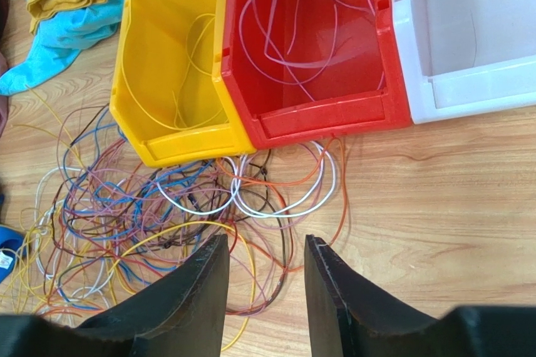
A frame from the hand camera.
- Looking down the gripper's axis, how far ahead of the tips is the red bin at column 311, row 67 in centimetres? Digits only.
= 22.4
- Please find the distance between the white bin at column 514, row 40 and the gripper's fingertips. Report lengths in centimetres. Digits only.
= 23.8
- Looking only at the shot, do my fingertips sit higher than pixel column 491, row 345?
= yes
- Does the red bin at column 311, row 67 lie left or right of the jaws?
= right
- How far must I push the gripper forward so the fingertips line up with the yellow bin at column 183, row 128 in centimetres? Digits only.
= 20.2
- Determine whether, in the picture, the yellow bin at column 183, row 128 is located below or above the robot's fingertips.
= above
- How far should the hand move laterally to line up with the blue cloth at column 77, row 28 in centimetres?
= 22.0 left
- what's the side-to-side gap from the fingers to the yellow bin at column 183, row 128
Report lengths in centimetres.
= 7.5 left
